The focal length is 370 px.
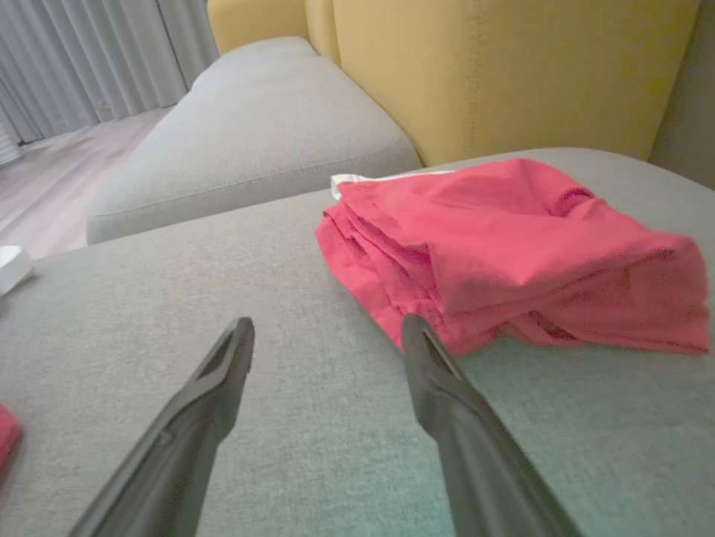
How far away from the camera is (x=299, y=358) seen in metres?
0.19

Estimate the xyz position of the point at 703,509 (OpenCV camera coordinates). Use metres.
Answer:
(0.120, 0.083, 0.124)

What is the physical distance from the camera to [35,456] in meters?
0.15

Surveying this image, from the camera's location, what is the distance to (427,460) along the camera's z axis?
144mm

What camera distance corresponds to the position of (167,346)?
20.2 cm

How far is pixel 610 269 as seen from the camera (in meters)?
0.15

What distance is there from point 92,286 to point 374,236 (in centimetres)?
23.5

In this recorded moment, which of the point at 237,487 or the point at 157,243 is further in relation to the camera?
the point at 157,243

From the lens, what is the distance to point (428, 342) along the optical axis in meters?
0.10

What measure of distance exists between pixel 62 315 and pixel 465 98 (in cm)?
50.3

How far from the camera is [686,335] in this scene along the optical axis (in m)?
0.17

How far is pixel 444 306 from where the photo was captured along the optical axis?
14.9 centimetres

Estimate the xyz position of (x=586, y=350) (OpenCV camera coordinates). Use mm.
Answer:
(108, 39, 180)

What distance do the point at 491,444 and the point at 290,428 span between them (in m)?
0.11

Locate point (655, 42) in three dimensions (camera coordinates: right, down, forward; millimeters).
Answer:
(355, -269, 474)

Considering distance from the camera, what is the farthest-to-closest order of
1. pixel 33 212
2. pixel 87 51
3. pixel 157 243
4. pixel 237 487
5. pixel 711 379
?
pixel 87 51
pixel 33 212
pixel 157 243
pixel 711 379
pixel 237 487

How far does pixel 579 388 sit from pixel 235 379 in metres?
0.15

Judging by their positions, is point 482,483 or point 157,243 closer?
point 482,483

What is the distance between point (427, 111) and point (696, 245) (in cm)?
49.3

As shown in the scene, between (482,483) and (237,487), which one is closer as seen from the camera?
(482,483)

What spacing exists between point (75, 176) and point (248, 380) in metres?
2.40

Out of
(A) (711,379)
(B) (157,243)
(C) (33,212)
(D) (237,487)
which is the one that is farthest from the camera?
(C) (33,212)

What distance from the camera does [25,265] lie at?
0.30 meters
